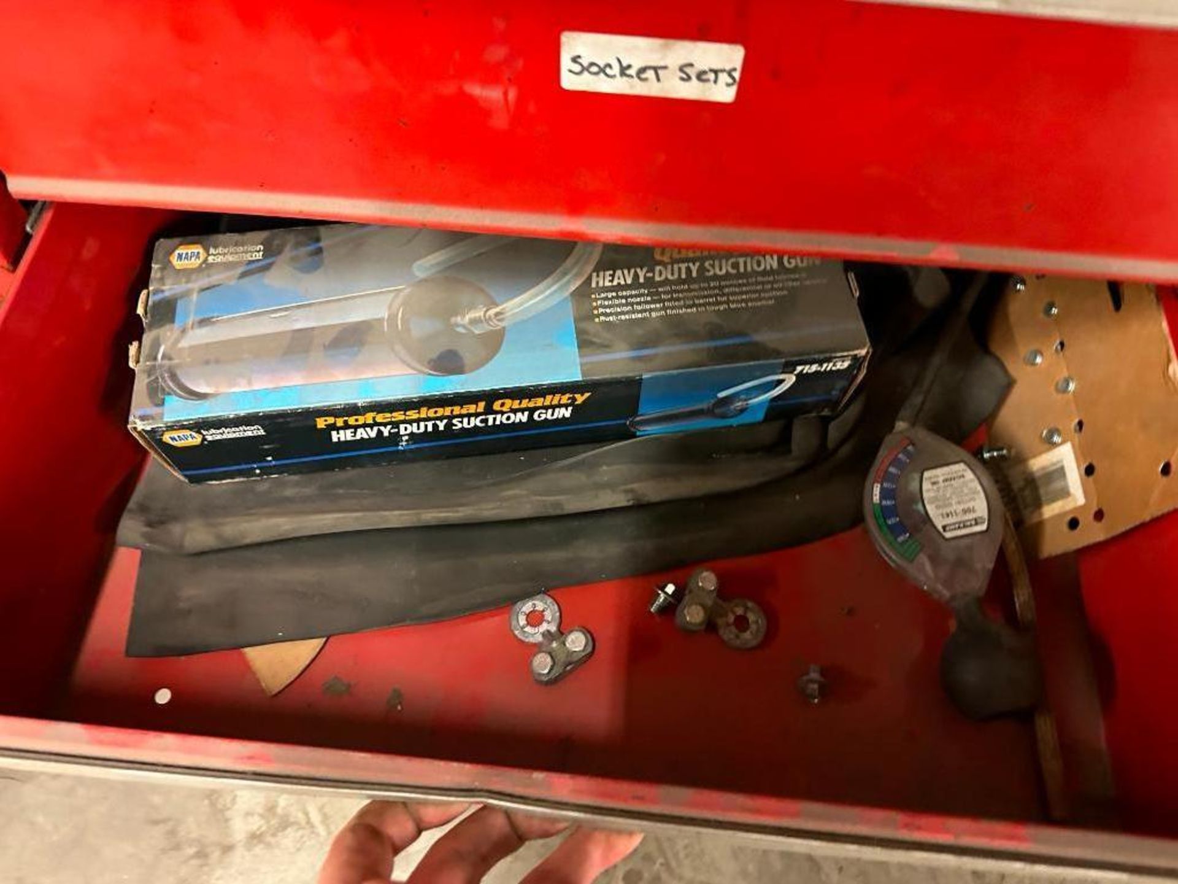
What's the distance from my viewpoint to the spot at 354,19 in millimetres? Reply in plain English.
The spot at 354,19 sits about 450 mm away.
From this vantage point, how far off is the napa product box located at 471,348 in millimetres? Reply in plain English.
Approximately 639 mm.
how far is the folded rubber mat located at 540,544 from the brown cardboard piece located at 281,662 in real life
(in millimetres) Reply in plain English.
I'd say 168 mm.
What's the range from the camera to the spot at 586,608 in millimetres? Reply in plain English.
That's 695 mm.
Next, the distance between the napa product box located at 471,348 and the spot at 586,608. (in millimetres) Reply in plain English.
About 176 mm, straight-line.
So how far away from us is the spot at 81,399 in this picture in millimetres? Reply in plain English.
Roughly 663 mm from the viewpoint.
